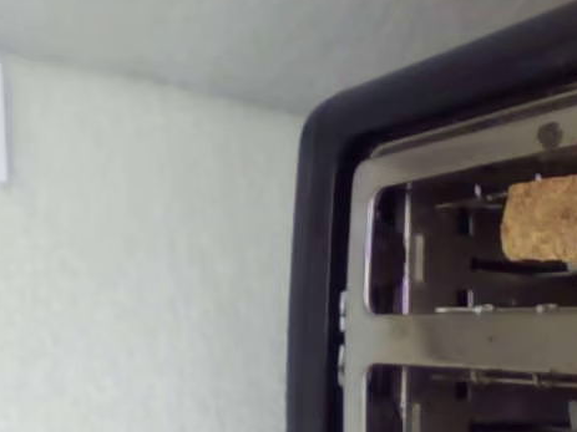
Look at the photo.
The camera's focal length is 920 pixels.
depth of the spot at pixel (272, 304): 0.560 metres
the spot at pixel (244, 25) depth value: 0.557 metres
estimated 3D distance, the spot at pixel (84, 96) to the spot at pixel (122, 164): 0.048 metres
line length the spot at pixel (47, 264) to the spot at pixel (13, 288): 0.024 metres
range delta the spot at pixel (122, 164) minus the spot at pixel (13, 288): 0.075 metres
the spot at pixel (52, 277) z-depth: 0.489 metres
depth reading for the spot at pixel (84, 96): 0.557 metres
